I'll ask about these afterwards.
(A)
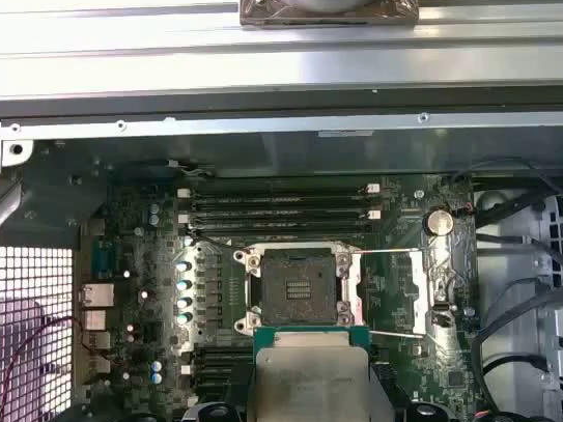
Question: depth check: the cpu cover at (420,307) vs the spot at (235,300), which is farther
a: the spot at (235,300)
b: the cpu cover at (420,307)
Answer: a

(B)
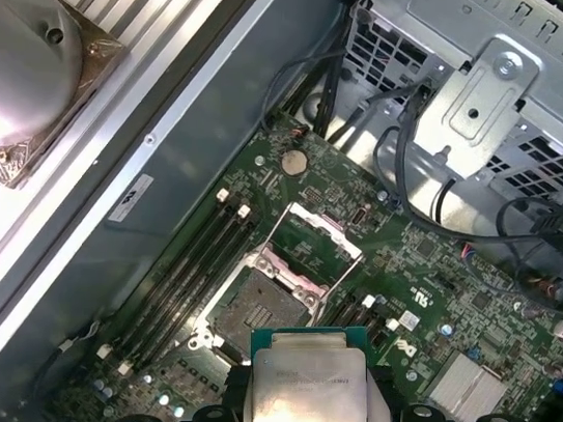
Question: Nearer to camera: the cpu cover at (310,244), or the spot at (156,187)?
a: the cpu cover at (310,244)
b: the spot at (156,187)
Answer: b

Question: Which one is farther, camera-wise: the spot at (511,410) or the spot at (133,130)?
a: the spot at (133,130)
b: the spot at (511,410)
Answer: b

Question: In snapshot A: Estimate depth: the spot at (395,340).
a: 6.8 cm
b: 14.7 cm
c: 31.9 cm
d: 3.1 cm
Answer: c

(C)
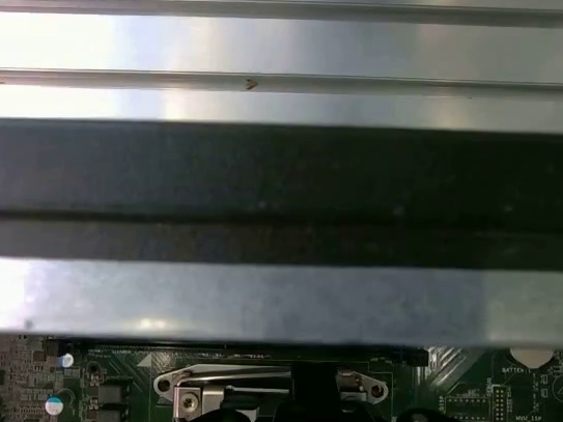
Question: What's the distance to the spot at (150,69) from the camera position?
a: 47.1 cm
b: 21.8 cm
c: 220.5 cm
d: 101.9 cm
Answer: b

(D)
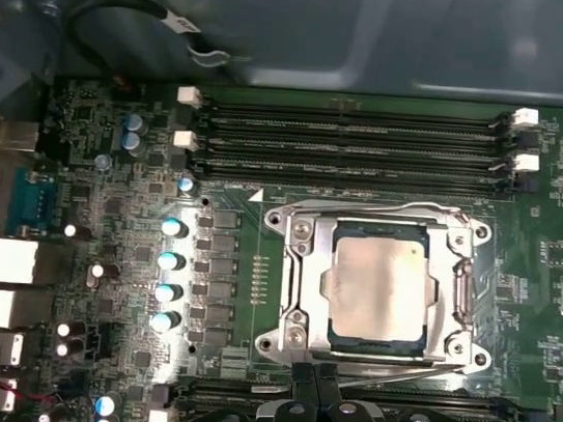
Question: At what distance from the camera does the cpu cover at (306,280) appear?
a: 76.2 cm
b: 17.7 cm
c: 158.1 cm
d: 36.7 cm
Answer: b

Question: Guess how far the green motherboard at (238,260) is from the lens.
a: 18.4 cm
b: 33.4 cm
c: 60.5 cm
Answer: a

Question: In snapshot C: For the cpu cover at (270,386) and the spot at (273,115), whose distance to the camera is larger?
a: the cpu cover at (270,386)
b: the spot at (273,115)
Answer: b

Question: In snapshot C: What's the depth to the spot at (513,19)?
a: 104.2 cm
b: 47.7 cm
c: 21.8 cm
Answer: c

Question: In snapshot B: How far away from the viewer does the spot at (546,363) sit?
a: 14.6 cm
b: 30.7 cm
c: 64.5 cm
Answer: b

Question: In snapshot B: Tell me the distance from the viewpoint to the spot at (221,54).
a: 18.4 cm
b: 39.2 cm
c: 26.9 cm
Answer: a

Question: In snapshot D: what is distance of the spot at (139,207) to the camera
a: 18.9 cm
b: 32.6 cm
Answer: a

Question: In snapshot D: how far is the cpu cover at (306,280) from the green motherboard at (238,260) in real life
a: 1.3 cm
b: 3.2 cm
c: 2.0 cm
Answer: b

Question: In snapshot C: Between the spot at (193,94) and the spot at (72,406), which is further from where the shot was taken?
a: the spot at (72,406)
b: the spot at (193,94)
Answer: b

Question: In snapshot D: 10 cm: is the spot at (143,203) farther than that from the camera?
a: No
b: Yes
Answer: b

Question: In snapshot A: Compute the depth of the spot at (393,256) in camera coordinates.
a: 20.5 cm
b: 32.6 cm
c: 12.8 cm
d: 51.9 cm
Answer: b

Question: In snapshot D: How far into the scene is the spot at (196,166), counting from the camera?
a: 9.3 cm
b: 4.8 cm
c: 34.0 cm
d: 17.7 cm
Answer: d

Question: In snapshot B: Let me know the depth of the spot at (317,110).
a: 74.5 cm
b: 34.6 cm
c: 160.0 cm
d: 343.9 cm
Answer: b

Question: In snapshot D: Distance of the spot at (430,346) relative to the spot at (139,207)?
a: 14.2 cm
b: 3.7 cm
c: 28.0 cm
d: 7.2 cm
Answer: a

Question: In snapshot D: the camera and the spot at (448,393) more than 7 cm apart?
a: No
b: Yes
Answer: b

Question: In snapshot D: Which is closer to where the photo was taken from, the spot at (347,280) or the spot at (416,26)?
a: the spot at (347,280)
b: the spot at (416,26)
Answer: b

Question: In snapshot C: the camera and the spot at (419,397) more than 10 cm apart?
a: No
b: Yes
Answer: b

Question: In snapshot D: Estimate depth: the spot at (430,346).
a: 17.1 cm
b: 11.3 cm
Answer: a

